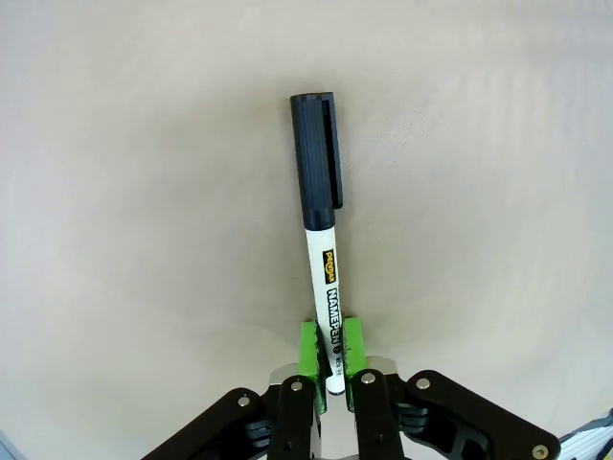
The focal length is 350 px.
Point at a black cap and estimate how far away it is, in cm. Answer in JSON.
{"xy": [313, 115], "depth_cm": 11.1}
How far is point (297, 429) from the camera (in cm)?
8.3
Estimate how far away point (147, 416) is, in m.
0.187
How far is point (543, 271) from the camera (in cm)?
14.6
